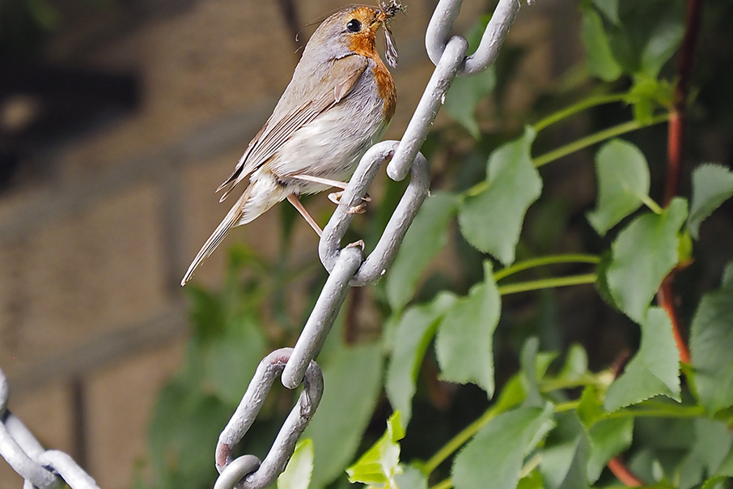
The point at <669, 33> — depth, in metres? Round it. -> 0.96 metres
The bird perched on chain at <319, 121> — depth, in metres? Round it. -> 0.68 metres
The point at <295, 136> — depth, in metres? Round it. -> 0.69 metres
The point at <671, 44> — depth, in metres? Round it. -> 0.96 metres
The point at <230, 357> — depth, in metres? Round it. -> 1.10 metres
